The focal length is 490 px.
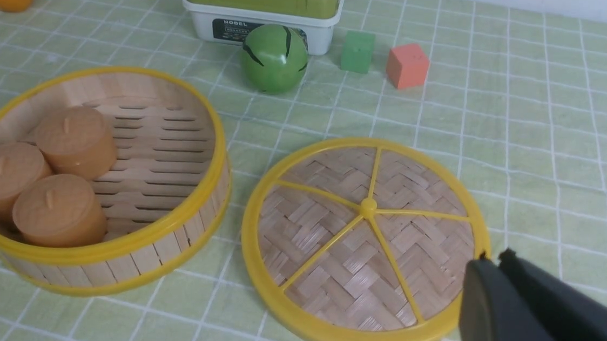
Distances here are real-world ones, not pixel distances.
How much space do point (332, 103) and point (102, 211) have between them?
28.6cm

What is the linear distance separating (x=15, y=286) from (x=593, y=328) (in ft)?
1.512

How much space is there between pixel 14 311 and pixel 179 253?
142 mm

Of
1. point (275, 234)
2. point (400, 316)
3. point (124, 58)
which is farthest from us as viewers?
point (124, 58)

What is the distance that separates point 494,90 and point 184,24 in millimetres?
419

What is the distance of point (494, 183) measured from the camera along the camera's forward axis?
1.650 feet

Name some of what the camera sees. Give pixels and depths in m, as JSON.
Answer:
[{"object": "basket", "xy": [126, 244], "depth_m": 0.380}, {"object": "lid", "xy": [364, 244], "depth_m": 0.420}]

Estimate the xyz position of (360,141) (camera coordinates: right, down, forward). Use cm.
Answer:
(6.0, -3.1, 51.8)

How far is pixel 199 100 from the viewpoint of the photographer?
1.607ft

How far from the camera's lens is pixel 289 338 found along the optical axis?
0.400 meters

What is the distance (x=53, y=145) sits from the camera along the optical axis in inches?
17.09

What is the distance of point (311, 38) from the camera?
0.617 metres

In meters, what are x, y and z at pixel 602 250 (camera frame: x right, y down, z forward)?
(0.279, 0.074, 0.456)

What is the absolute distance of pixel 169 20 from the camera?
68.9 centimetres

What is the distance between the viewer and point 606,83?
2.002 ft

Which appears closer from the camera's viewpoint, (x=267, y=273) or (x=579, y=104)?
(x=267, y=273)

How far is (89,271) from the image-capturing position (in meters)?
0.386

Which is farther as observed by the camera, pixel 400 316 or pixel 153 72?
pixel 153 72
